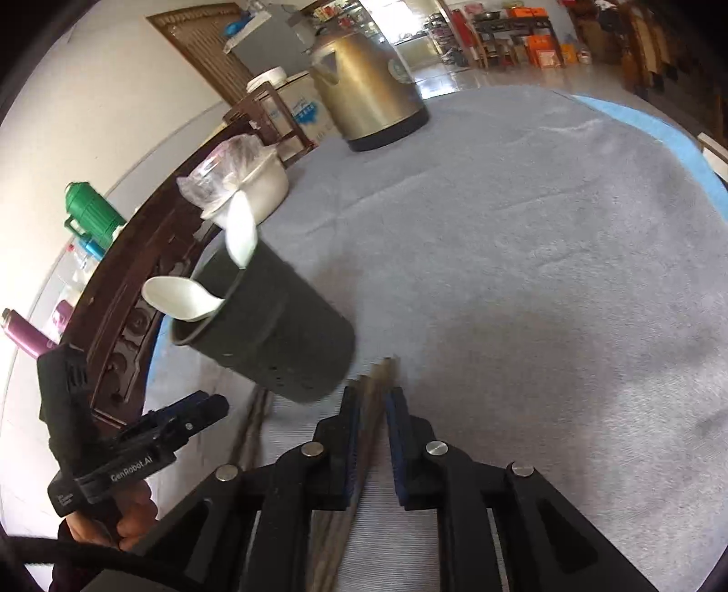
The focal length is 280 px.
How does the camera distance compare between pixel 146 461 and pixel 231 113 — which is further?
pixel 231 113

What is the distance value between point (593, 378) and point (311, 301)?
0.165 metres

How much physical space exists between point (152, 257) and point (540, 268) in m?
0.659

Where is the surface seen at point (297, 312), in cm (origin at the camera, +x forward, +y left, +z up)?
(15.3, 3.9, 0.5)

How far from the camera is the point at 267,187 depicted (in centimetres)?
41.5

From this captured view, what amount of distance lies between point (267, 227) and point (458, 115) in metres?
0.349

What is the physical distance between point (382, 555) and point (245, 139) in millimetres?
564

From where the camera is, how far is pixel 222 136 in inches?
23.55

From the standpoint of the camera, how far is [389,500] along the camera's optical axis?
127 mm

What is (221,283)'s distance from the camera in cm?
17.0

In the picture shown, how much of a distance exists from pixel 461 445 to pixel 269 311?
12.0cm

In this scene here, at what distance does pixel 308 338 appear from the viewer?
161 mm

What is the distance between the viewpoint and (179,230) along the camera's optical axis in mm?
520

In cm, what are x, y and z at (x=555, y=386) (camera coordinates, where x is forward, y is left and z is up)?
(11.7, -9.6, -3.3)

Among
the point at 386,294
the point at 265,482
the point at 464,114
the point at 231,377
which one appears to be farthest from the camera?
the point at 464,114

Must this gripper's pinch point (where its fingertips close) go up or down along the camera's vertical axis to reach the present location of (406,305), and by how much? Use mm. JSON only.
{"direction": "up", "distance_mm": 47}

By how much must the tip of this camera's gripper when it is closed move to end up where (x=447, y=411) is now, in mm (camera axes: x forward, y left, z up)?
(12, -42, -12)

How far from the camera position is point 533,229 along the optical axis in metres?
0.172

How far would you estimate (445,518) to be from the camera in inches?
2.07

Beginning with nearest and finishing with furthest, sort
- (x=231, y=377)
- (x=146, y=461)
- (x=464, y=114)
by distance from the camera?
(x=146, y=461) → (x=231, y=377) → (x=464, y=114)

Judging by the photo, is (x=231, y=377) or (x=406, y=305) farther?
(x=231, y=377)

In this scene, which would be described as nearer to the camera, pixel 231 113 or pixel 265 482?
pixel 265 482

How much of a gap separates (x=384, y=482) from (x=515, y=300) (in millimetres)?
130

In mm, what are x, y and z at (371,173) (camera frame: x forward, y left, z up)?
(333, -6, 194)

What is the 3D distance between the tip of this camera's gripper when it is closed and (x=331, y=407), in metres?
0.060

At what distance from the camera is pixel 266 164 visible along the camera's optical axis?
1.309 feet

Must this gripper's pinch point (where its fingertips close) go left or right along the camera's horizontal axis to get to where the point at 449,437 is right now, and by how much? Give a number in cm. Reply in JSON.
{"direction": "right", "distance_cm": 4.2}
